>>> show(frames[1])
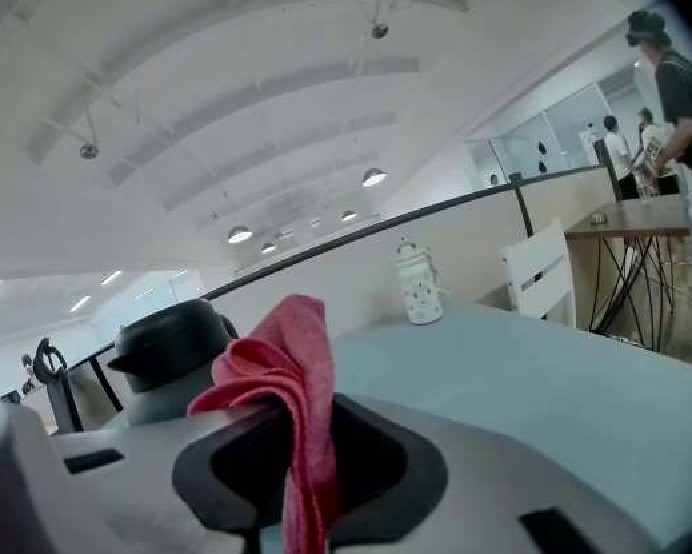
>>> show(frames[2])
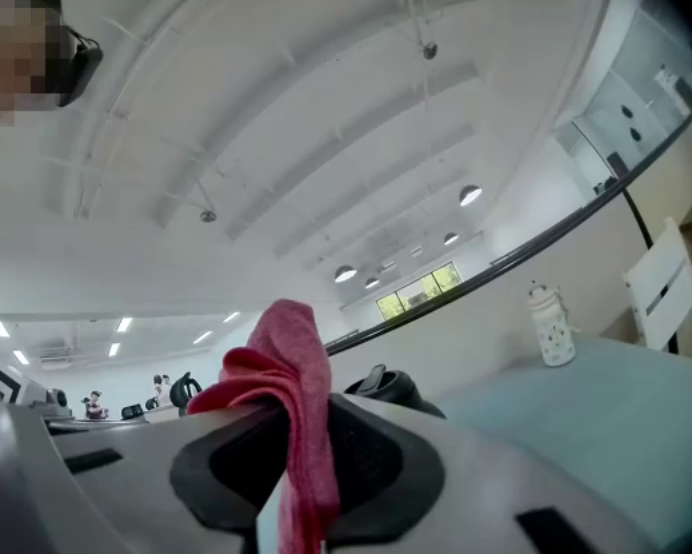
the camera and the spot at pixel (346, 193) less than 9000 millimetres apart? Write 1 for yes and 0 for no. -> 1
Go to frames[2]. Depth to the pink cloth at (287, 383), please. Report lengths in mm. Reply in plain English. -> That's 86 millimetres.
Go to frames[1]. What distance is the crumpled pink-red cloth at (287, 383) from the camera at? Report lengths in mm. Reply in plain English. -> About 84 millimetres from the camera.
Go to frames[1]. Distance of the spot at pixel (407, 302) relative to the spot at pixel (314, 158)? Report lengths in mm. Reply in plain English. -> Roughly 4738 millimetres.
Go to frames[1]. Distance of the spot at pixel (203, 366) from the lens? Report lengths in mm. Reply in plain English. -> Looks like 112 millimetres.
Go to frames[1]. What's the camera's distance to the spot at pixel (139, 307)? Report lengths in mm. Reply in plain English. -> Maybe 3635 millimetres.
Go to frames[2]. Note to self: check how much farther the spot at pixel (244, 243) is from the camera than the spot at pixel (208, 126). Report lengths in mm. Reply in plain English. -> Just about 2196 millimetres.
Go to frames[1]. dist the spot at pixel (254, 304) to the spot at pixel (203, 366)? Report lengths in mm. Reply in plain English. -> roughly 412 millimetres
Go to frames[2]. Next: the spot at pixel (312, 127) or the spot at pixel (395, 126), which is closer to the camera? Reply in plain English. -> Closer: the spot at pixel (312, 127)
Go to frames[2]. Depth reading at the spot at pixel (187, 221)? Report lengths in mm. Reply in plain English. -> Maybe 2445 millimetres.
